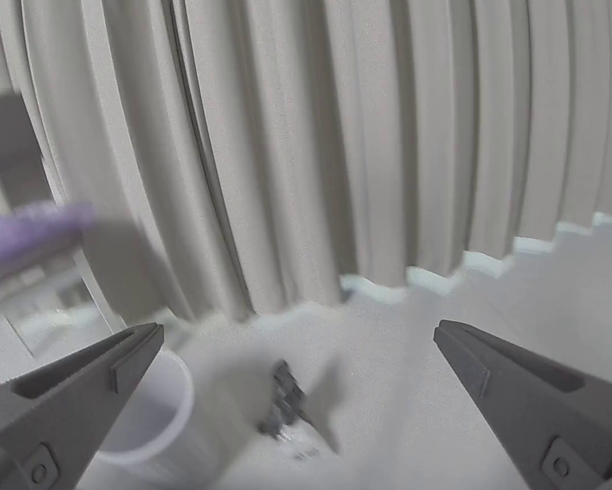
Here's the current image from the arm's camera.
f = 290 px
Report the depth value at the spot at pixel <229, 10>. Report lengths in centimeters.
Around 48.1 centimeters.
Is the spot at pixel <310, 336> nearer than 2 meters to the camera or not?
Yes
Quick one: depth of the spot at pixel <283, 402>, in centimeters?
Approximately 51.0 centimeters.
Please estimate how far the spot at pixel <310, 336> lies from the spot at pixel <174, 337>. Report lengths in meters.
0.423 meters
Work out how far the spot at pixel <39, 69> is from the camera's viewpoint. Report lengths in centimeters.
It's about 46.8 centimeters away.
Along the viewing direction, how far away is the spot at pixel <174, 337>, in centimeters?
Estimated at 87.7 centimeters.
